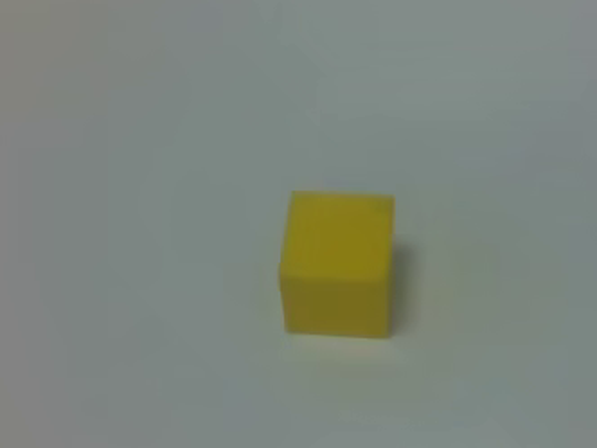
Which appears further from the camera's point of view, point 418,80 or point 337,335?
point 418,80

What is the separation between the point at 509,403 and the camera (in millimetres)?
397

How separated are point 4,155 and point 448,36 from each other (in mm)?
214

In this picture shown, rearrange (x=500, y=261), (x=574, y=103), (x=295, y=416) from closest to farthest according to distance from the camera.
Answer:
(x=295, y=416), (x=500, y=261), (x=574, y=103)

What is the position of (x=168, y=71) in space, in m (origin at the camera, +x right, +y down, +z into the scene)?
(-0.061, -0.072, 0.521)

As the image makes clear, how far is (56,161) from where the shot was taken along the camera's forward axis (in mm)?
486

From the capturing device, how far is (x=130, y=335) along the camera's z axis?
1.393 ft

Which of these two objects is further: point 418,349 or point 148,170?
point 148,170

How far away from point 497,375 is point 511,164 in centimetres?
10.8

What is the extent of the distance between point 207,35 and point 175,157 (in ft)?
0.266

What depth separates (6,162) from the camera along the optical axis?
0.487 meters

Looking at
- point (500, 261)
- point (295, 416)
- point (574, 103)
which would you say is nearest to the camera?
point (295, 416)

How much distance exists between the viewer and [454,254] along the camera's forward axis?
443mm

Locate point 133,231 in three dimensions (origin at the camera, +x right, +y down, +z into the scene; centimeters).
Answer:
(-6.8, 0.3, 45.8)

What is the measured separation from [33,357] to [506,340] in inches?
7.08

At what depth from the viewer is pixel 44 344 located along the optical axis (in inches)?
16.69

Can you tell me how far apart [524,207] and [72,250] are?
0.188 meters

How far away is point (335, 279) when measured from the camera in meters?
0.390

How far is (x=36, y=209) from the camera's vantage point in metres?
0.468

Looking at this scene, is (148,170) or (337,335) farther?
(148,170)

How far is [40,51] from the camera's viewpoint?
0.532 metres

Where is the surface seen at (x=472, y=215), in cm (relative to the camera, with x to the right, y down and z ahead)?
(7.3, -0.4, 45.5)
